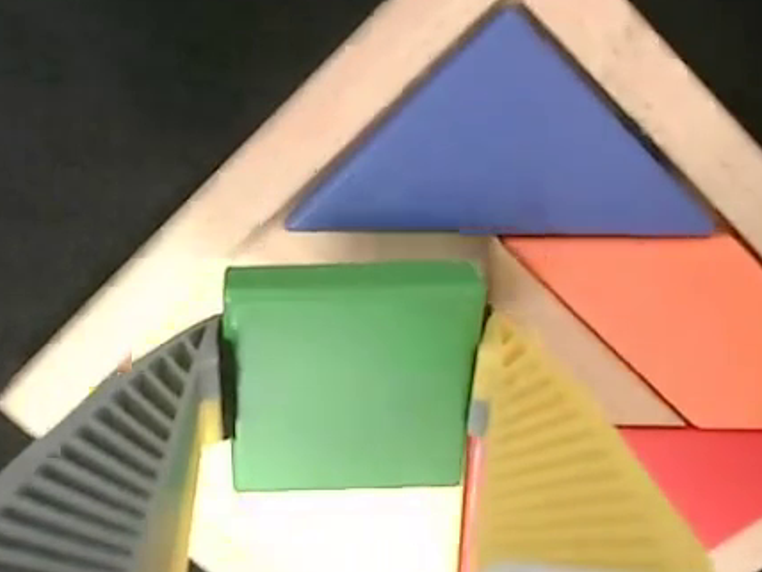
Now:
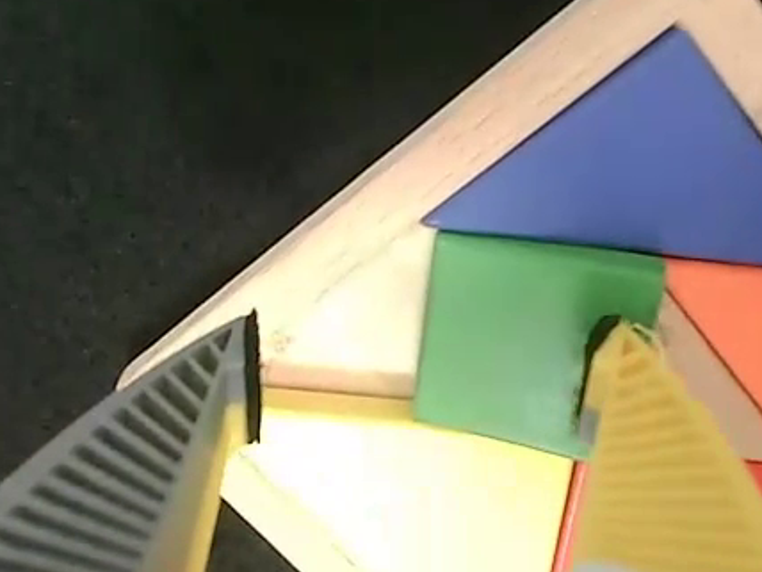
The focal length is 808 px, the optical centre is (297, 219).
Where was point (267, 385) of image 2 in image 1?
hidden
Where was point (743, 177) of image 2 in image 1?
[597, 143]
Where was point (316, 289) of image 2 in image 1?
[191, 285]
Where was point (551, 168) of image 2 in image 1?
[403, 148]
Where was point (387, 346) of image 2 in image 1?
hidden
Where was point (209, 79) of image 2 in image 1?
[57, 83]
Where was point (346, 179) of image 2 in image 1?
[209, 173]
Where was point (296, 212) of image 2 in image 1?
[164, 210]
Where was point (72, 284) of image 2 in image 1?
out of view
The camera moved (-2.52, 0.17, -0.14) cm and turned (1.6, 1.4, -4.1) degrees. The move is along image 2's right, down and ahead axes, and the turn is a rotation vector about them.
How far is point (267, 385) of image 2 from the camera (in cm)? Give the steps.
In image 1: hidden, so can't triangulate
Depth ≈ 14.3 cm
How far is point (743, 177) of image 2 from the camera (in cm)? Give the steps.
In image 1: (597, 143)
Lens distortion: small
With the camera's turn undone = (597, 143) rotated by (-1.6, -1.4, 4.1) degrees = (578, 187)
Shift in x = 578 − 743 = -165 px
Pixels from centre = 578 − 297 = 281 px
Depth = (focal length × move right − pixels from centre × move ahead) / shift = (808 × (-2.52) − 281 × (-0.14)) / (-165) = (-2036.16 − (-39.34)) / (-165) = -1996.82 / (-165) = 12.1 cm
